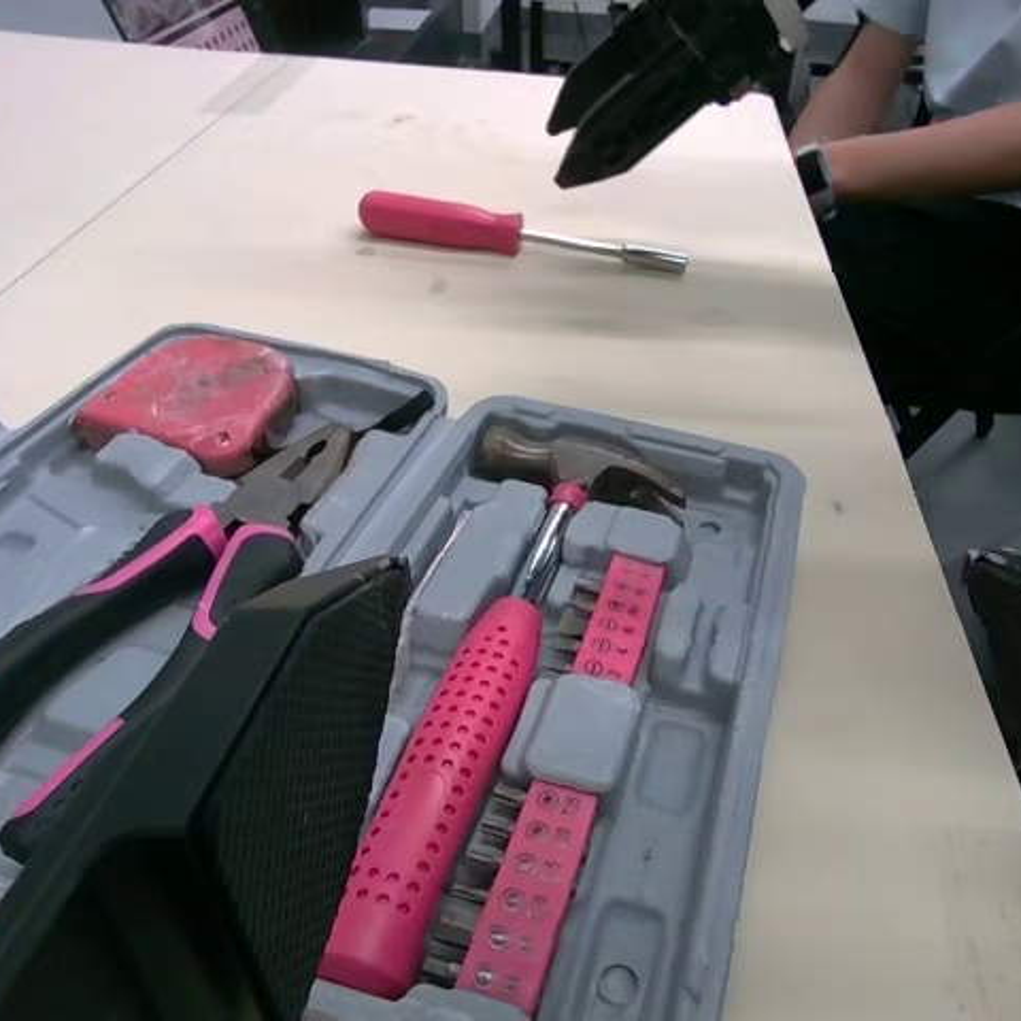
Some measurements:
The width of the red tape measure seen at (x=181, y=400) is 60mm.
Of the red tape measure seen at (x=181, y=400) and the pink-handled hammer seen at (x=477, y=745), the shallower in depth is the pink-handled hammer.
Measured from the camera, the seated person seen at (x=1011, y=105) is 806mm away.
